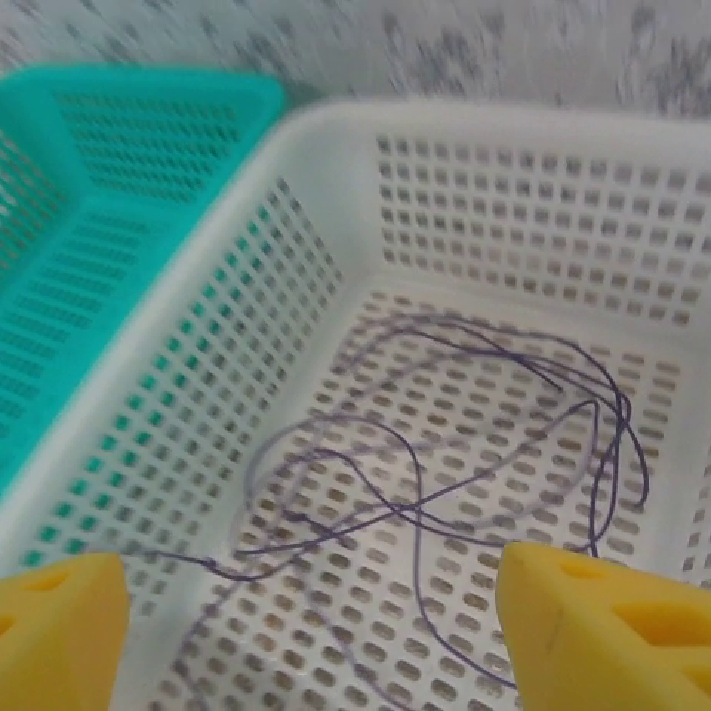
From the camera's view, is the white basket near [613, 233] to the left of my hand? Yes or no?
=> no
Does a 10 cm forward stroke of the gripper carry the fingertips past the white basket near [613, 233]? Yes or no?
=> no
